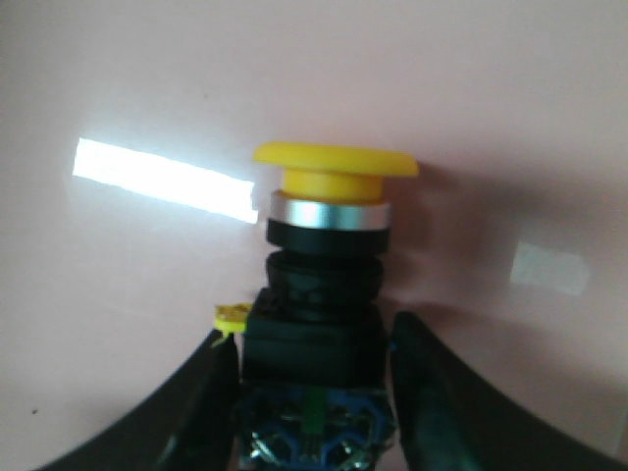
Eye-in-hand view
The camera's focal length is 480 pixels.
[request] Which of the two, the spot at pixel (572, 249) or the spot at pixel (330, 310), is further from the camera?
A) the spot at pixel (330, 310)
B) the spot at pixel (572, 249)
[reply] B
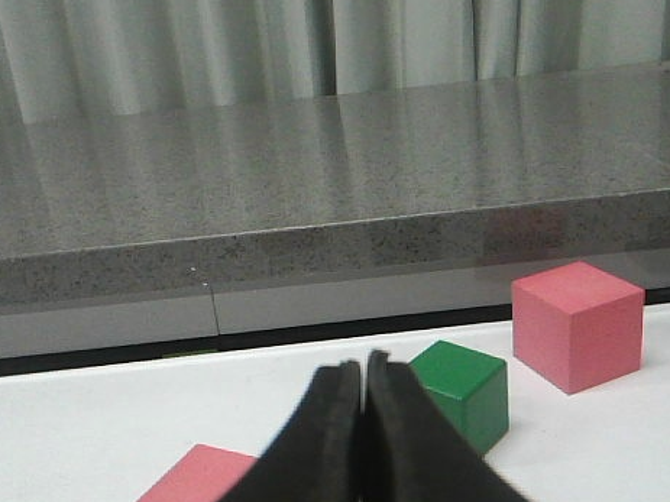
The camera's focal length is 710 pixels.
[request] Which of the two, the spot at pixel (229, 470) or the spot at pixel (361, 253), is further from the camera?
A) the spot at pixel (361, 253)
B) the spot at pixel (229, 470)
[reply] A
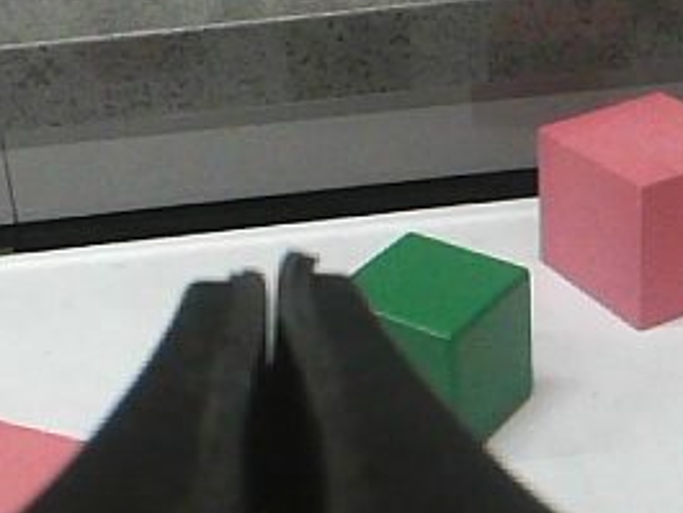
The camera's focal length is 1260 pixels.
[request] Which of the two, the spot at pixel (246, 199) or the spot at pixel (563, 130), is further from the camera?
A) the spot at pixel (563, 130)
B) the spot at pixel (246, 199)
[reply] B
